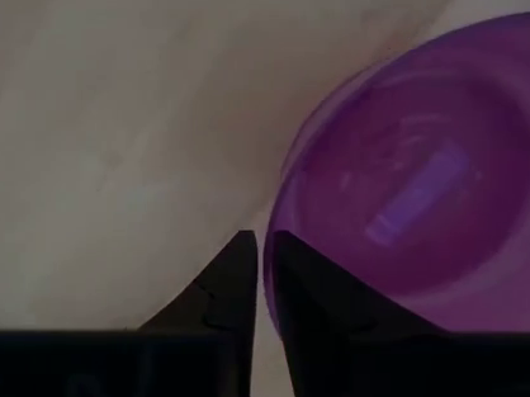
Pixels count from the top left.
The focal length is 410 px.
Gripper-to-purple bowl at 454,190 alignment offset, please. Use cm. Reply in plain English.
Needs 7.0 cm to the right and 0.1 cm up to point at the purple bowl at 454,190.
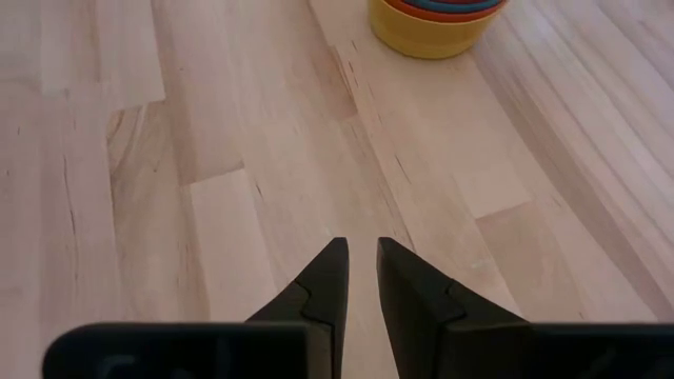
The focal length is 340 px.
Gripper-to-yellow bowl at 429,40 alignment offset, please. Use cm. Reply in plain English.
Needs 6.4 cm to the right and 7.3 cm up to point at the yellow bowl at 429,40.
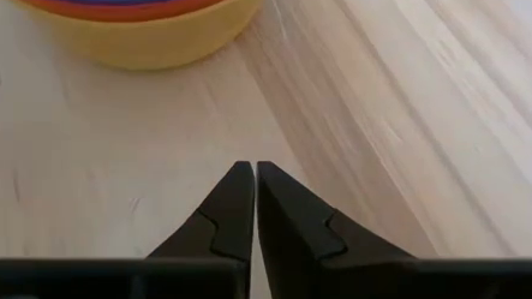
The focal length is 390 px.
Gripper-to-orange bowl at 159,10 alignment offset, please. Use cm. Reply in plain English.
Needs 2.8 cm to the left and 4.4 cm up to point at the orange bowl at 159,10.
